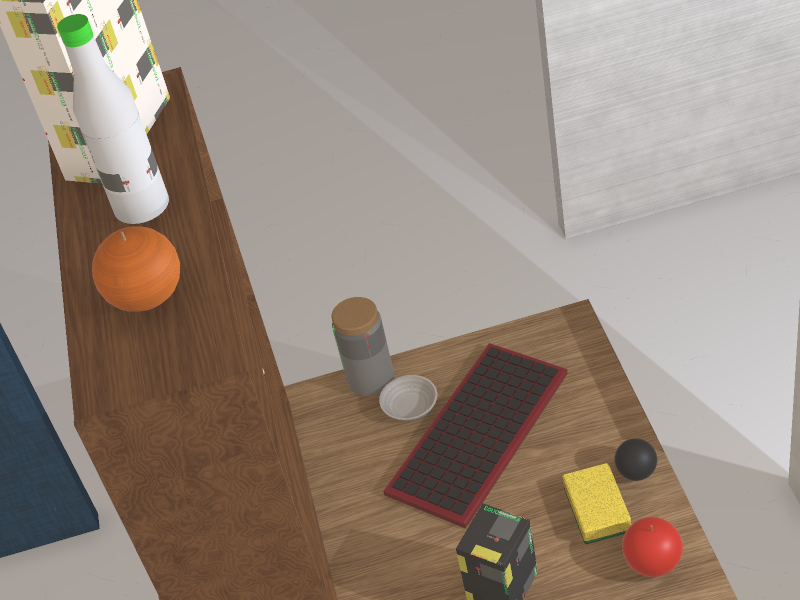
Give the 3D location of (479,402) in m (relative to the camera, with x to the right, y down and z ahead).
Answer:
(0.114, 0.147, 2.025)

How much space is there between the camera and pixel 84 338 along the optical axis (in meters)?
1.371

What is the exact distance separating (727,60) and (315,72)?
49.08 inches

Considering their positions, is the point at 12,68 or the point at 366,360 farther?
the point at 12,68

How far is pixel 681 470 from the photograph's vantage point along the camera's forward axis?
8.838 ft

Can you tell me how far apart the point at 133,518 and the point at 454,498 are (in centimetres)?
61.6

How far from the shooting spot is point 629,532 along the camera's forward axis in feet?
5.829

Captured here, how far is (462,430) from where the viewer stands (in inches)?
78.32

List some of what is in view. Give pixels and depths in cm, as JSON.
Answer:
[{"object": "jar", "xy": [362, 346], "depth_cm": 200.3}, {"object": "sponge", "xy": [596, 503], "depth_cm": 185.2}]

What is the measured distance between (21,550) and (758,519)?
142.3 cm

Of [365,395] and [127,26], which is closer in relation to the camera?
[127,26]

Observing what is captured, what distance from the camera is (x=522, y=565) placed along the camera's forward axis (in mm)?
1764

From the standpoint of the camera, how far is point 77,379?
1.333 m

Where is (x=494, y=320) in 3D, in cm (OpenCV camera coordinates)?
(20.4, 4.4, 304.7)

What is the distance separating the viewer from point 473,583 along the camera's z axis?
177.1cm

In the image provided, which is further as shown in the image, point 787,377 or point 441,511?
point 787,377

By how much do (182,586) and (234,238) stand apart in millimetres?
533

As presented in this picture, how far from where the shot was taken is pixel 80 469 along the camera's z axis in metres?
2.931
